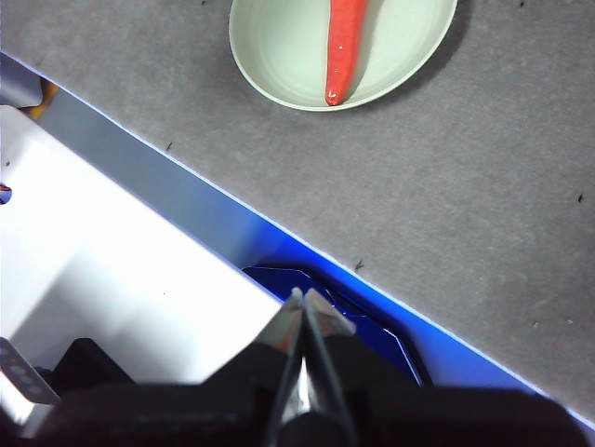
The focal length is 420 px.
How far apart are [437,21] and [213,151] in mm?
220

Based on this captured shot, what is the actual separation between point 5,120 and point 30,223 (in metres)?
0.142

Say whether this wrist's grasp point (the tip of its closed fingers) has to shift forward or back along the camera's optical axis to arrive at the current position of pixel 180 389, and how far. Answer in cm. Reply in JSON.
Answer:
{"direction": "back", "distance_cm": 7.6}

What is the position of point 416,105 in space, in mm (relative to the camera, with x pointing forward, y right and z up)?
(345, 91, 96)

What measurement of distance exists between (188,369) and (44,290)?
0.589 ft

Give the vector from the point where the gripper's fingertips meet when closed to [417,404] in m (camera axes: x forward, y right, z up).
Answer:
(-0.078, 0.015, 0.002)

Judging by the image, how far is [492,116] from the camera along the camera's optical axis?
1.064ft

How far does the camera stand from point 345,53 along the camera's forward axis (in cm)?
34.9

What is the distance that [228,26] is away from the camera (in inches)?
16.52

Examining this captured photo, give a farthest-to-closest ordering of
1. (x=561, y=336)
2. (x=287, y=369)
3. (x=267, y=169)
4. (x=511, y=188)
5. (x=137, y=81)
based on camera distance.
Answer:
(x=137, y=81) → (x=267, y=169) → (x=511, y=188) → (x=561, y=336) → (x=287, y=369)

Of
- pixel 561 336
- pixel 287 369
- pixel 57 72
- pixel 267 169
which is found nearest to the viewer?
pixel 287 369

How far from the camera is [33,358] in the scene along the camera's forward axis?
408mm

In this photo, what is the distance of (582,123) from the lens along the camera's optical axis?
0.305 meters

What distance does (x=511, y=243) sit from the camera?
0.992 feet

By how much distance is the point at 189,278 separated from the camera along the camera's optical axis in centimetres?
37.4

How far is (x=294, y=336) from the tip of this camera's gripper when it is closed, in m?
0.032

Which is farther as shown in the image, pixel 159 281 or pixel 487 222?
pixel 159 281

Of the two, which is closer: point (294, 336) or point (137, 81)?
point (294, 336)

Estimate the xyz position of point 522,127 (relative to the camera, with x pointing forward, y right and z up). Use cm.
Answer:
(31.6, 16.3, 7.1)

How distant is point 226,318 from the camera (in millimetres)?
356

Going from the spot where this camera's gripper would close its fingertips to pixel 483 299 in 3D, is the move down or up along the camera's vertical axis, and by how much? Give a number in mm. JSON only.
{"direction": "down", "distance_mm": 29}

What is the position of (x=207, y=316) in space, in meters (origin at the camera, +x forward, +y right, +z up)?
(0.362, -0.084, -0.081)

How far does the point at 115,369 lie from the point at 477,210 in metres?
0.339

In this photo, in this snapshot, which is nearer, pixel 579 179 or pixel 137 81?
pixel 579 179

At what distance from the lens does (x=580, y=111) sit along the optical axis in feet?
1.005

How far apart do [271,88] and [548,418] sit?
13.92 inches
